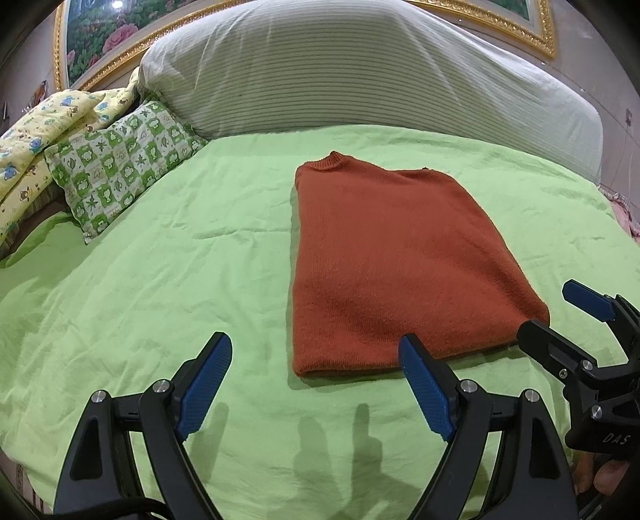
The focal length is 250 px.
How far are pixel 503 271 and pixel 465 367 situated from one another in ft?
0.329

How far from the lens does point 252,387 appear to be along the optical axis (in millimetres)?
174

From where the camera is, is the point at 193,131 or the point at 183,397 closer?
the point at 183,397

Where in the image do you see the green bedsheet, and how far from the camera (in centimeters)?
[180, 260], 29.4 centimeters

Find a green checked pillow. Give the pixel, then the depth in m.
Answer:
(119,168), 0.399 m

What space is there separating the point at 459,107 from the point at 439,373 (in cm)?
55.5

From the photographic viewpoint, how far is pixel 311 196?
293 mm

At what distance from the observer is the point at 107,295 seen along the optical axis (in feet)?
0.821

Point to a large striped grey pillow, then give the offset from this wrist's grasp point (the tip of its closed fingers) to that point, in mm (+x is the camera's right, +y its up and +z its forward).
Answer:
(360, 72), offset (94, 429, 257)

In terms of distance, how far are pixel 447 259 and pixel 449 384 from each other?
0.163 metres

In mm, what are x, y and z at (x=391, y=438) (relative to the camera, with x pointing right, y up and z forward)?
(54, -124, 137)

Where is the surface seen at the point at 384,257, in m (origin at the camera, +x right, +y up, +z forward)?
(0.062, 0.006, 0.216)

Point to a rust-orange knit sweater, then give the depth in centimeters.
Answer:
(392,256), 21.7 centimeters

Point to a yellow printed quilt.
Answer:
(36,132)

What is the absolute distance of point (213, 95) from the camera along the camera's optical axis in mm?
462

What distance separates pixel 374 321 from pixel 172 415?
0.151 m

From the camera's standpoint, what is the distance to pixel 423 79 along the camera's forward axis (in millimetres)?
366

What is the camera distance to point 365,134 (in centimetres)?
46.8

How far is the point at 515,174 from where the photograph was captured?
0.364m

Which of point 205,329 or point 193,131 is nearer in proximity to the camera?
point 205,329

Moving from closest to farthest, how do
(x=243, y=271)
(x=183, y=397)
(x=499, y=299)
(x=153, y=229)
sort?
(x=183, y=397)
(x=499, y=299)
(x=243, y=271)
(x=153, y=229)

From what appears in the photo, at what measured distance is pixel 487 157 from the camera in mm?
405
